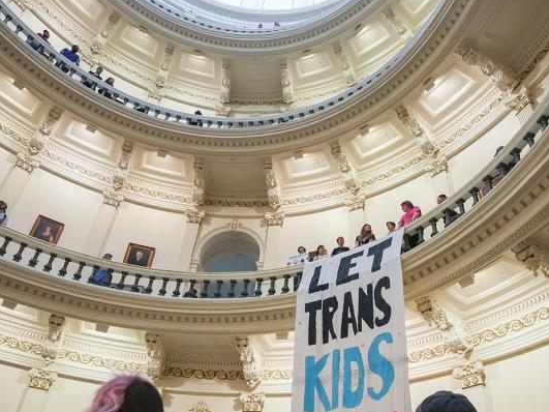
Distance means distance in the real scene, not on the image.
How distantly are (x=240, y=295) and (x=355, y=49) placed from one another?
32.4 feet

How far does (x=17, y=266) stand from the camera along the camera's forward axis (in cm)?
894

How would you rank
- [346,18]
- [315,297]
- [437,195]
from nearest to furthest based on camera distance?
[315,297], [437,195], [346,18]

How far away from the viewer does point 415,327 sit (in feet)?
29.5

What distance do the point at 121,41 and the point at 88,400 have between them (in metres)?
12.4

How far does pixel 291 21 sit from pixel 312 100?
613cm

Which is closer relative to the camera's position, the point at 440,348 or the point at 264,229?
the point at 440,348

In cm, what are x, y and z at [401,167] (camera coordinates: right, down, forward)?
(341, -100, 1203)

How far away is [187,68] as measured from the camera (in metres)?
17.5

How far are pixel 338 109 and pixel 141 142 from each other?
569cm

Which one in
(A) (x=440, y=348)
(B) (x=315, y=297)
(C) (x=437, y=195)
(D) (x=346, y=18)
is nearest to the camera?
(B) (x=315, y=297)

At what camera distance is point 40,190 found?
1205 centimetres

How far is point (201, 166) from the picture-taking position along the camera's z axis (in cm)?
1368

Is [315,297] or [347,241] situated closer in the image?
[315,297]

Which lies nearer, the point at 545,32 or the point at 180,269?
the point at 545,32

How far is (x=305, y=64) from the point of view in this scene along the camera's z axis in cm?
1699

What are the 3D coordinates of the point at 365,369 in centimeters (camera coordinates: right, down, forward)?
(114, 203, 537)

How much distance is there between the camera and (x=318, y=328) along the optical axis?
20.9 feet

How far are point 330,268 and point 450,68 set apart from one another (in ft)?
22.9

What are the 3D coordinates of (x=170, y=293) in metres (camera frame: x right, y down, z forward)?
(-2.52, 2.15, 10.95)

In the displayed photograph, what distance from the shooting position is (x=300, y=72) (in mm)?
17118

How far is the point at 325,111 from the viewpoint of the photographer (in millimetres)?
12802

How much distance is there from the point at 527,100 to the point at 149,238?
9.90 metres
